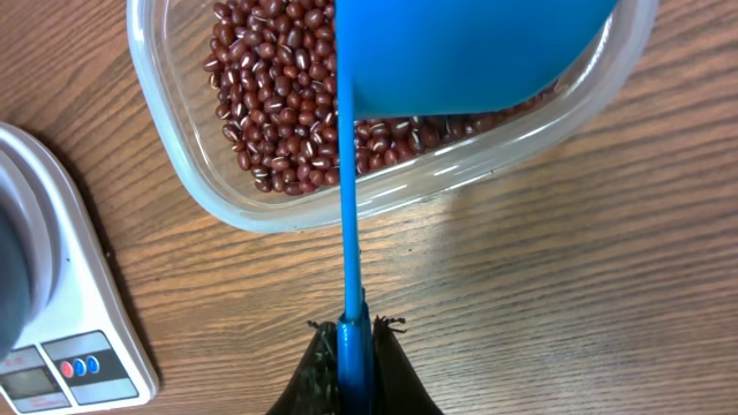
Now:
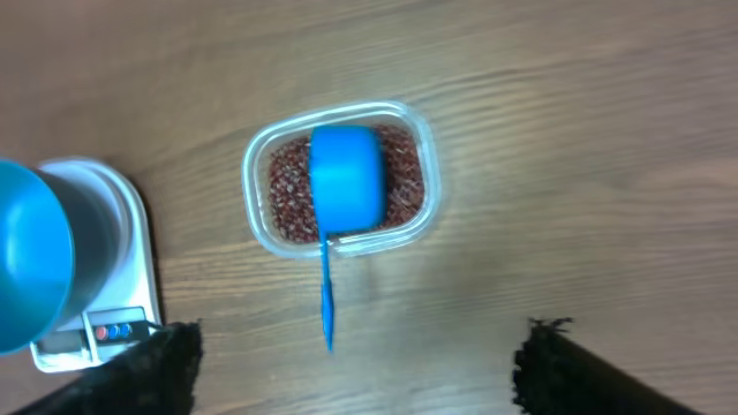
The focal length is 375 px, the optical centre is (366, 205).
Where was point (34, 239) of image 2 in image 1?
out of view
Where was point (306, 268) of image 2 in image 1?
[331, 237]
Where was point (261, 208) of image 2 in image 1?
[198, 133]
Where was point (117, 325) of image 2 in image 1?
[80, 358]
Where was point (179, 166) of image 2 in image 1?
[102, 100]
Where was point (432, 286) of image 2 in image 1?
[594, 240]
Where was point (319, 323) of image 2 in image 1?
hidden
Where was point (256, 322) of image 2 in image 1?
[273, 334]
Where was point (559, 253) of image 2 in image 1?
out of view
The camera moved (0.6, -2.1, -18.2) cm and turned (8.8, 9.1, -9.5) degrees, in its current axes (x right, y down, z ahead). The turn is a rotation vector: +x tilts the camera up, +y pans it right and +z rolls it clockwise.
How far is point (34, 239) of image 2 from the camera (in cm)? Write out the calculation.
Match in image 1: out of view, so can't triangulate
Depth ~ 37.1 cm
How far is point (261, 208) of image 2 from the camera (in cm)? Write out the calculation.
Match in image 1: (198, 133)
Lens distortion: small
Without the rotation = (198, 133) rotated by (-8.8, -9.1, 9.5) degrees = (137, 154)
Shift in x = 137 - 261 = -124 px
Pixels from centre = 137 - 366 = -229 px
Depth = (focal length * move right - pixels from centre * move ahead) / shift = (375 * 0.6 - (-229) * (-18.2)) / (-124) = (225 - 4167.8) / (-124) = -3942.8 / (-124) = 31.8 cm
